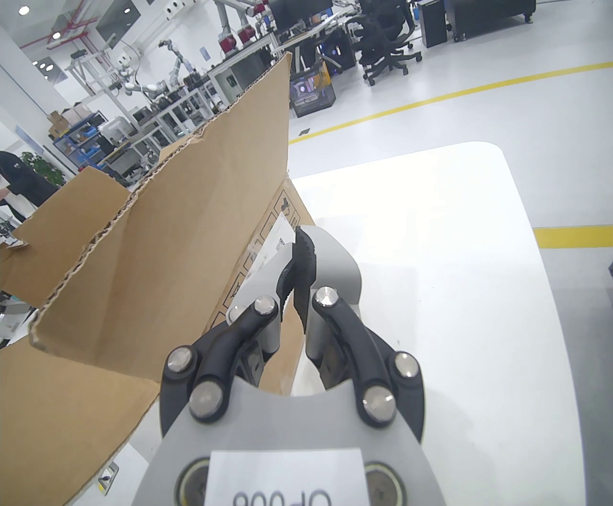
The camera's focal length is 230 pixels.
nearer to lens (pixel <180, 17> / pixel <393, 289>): pixel <393, 289>
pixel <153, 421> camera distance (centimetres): 27.2
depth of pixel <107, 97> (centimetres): 407.8
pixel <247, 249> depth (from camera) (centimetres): 18.0
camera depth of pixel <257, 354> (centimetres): 8.2
